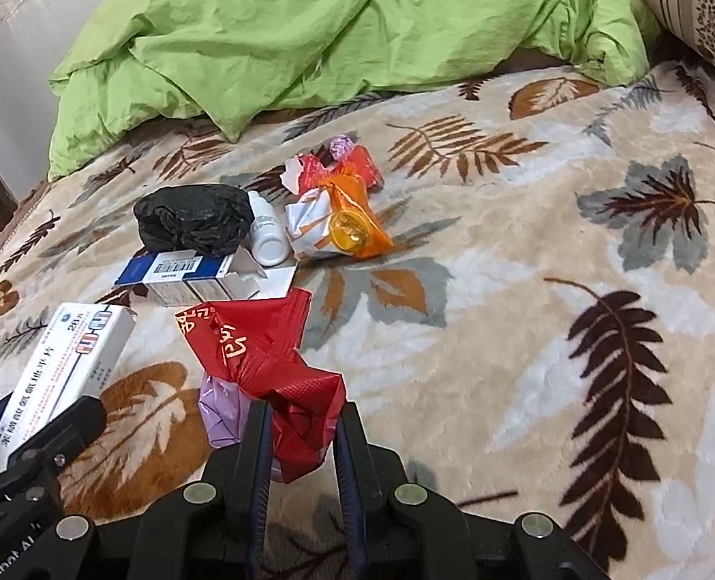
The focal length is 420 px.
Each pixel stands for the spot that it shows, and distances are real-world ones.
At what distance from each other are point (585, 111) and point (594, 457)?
0.395 m

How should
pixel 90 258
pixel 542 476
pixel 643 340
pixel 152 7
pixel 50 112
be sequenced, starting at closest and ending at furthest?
pixel 542 476 → pixel 643 340 → pixel 90 258 → pixel 152 7 → pixel 50 112

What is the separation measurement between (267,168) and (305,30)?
0.227 metres

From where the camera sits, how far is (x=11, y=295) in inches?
15.64

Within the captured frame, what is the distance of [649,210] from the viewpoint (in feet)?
0.868

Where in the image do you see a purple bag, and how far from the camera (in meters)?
(223,414), 0.120 meters

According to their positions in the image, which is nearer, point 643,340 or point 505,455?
point 505,455

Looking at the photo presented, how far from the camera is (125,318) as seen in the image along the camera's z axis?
178 mm

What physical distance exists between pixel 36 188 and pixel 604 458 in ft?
3.331

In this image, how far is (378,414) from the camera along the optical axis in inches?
8.11

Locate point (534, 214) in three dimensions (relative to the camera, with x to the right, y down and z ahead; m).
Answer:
(0.134, -0.057, 0.291)

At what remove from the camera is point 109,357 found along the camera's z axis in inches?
6.56

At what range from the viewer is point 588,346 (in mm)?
202

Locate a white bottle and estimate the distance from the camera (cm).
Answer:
(268, 231), 30.7 cm

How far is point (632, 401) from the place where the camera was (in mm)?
170

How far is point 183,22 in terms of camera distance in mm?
477

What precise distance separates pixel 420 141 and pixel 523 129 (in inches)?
4.41

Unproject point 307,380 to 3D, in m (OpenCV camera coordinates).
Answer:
(-0.014, 0.026, 0.118)

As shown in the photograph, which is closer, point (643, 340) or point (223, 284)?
point (643, 340)
